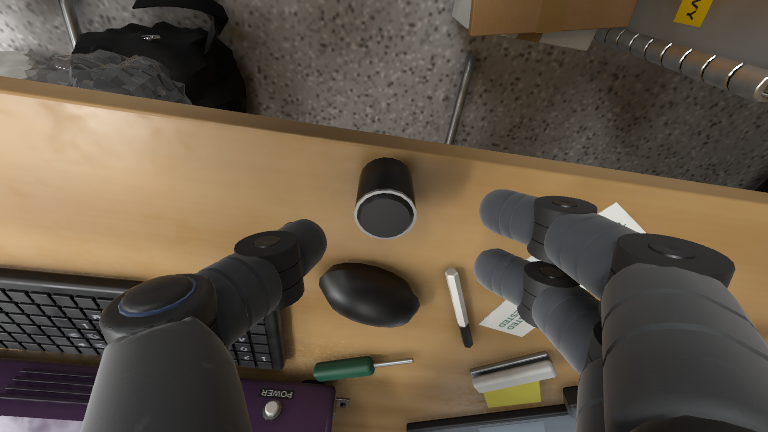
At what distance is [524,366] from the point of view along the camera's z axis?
38.3cm

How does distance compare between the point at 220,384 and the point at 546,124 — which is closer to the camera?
the point at 220,384

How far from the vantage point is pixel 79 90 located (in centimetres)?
21.4

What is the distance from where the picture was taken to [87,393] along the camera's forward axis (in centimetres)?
36.7

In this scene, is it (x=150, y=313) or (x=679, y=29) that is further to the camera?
(x=679, y=29)

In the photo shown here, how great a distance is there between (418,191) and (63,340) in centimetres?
42.5

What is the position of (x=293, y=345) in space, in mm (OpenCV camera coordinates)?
(-111, 159, 386)

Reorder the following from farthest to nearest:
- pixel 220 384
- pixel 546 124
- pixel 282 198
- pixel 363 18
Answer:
pixel 546 124 → pixel 363 18 → pixel 282 198 → pixel 220 384

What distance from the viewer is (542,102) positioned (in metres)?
0.918

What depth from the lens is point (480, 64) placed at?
857 millimetres

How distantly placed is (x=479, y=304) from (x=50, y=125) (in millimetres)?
377

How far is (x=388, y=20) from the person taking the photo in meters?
0.796

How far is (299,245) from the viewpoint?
13.2cm

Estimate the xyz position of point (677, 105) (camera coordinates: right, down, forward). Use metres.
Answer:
(0.855, -0.322, 0.918)

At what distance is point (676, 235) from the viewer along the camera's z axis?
26.5 cm

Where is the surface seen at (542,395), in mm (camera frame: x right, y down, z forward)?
(234, 265, 465)

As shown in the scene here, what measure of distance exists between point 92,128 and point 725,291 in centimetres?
31.5

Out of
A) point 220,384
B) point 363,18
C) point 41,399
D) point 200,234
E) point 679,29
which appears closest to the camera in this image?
point 220,384

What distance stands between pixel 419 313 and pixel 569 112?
0.887 metres

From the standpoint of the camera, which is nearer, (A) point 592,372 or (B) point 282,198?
(A) point 592,372

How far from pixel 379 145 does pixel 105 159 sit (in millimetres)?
198

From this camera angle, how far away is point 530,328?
0.354 m

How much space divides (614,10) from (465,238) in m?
0.626
